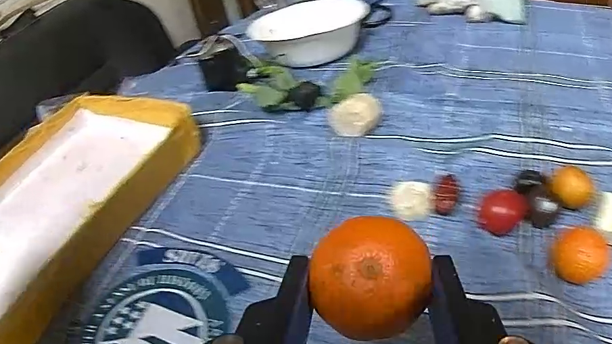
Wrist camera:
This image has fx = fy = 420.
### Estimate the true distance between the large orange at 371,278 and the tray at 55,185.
~43.0 cm

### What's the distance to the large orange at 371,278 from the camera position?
~9.8 cm

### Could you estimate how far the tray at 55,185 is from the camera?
~36.1 cm

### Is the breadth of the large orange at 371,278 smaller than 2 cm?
no

